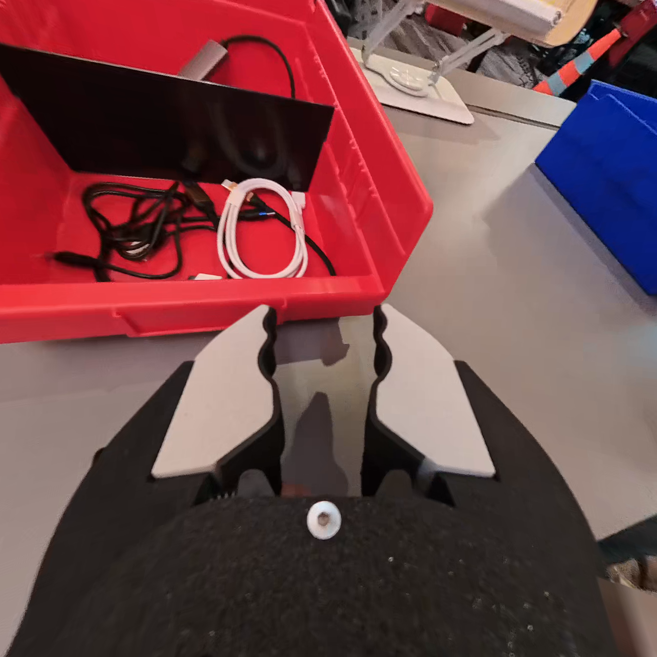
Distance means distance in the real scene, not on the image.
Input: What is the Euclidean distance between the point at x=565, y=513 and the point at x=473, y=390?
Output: 3.2 cm
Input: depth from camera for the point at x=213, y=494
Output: 6.3 cm
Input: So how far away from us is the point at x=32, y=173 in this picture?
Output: 16.7 cm
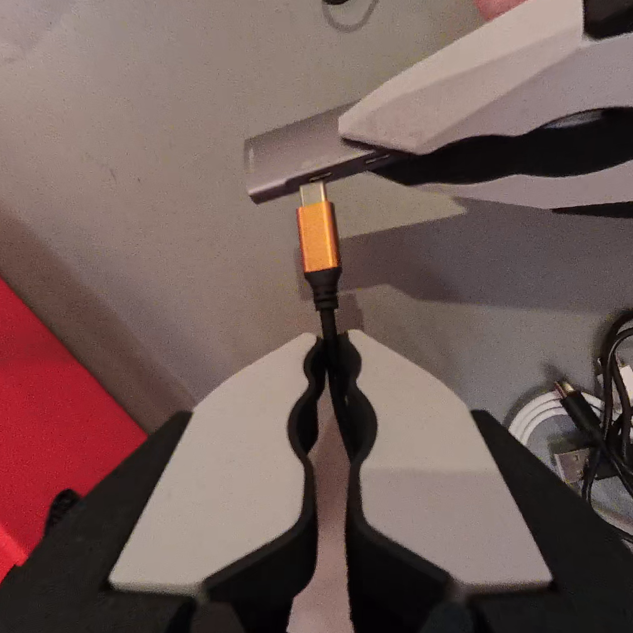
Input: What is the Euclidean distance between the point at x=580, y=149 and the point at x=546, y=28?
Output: 4.3 cm
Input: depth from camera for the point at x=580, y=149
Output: 12.9 cm
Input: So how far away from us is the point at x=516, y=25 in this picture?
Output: 10.3 cm
